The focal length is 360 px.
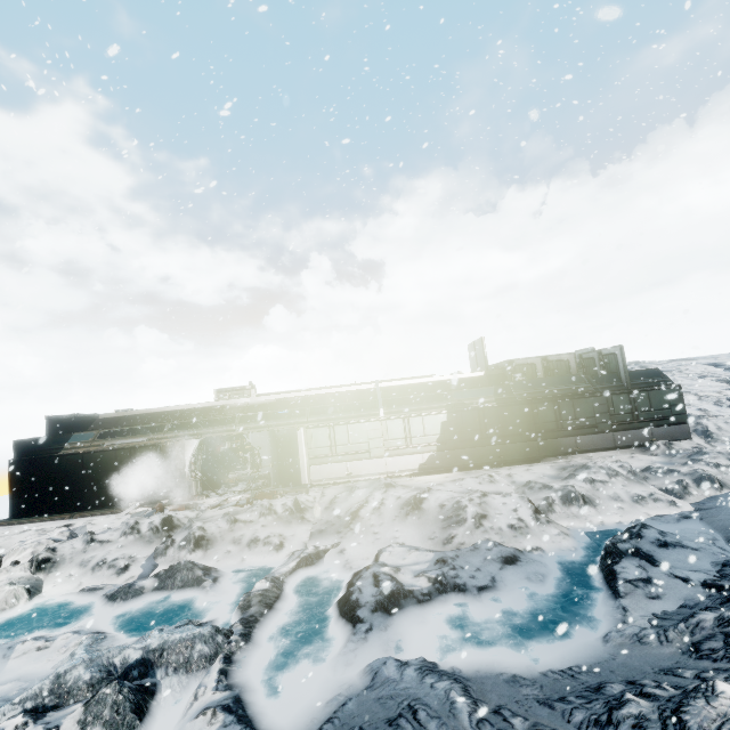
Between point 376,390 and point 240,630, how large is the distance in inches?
516

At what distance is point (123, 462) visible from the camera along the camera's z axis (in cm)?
1745

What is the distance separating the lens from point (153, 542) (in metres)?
13.1

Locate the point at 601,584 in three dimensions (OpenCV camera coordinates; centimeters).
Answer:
(541, 502, 834)

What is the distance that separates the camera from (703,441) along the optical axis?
16.9 metres

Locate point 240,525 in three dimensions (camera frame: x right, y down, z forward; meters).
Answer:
(-4.56, 5.85, 13.31)

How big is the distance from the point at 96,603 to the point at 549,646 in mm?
11625

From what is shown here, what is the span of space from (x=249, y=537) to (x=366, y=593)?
5.89 m

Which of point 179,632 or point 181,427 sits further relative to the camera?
point 181,427

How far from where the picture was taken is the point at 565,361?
19.6 metres

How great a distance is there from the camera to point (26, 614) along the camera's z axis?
34.2 feet

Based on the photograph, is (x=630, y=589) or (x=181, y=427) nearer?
(x=630, y=589)

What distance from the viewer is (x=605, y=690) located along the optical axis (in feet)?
15.9

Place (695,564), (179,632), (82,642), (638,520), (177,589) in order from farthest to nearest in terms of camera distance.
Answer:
1. (638,520)
2. (177,589)
3. (695,564)
4. (82,642)
5. (179,632)

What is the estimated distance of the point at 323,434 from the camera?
17438mm

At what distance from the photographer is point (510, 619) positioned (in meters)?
7.72

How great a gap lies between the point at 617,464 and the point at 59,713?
56.4 ft

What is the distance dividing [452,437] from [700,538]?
906 cm

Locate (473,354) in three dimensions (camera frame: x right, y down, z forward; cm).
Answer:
(767, -76, 2570)

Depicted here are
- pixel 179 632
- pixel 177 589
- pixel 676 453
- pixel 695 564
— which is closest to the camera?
pixel 179 632

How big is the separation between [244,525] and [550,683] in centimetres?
1064

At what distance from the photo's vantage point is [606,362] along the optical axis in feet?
62.9

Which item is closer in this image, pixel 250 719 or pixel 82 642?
pixel 250 719
